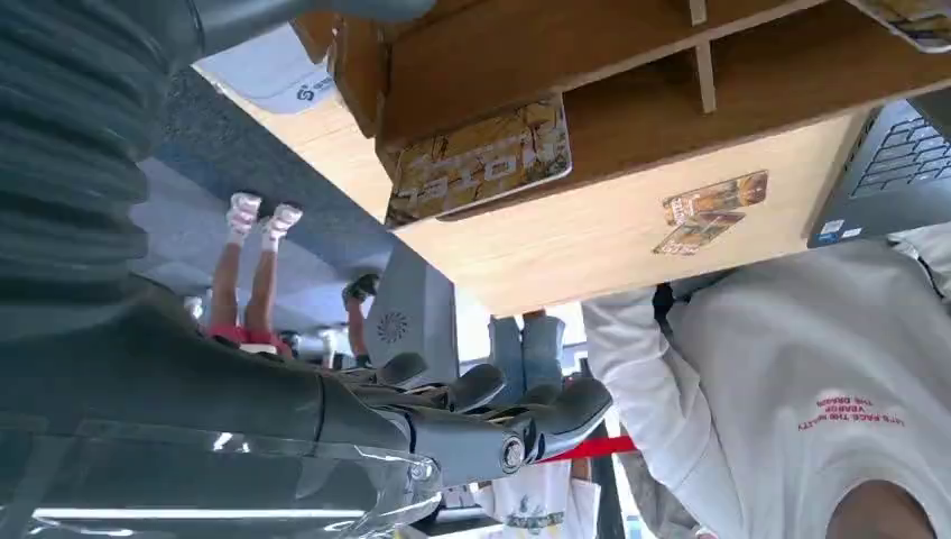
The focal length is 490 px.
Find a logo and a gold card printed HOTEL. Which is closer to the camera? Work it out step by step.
Logo: at (305, 94), depth: about 26.0 cm
Gold card printed HOTEL: at (482, 160), depth: about 13.7 cm
Depths: 13.7 < 26.0
Closer: gold card printed HOTEL
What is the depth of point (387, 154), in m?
0.163
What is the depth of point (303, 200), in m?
1.627
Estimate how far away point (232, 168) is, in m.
1.447
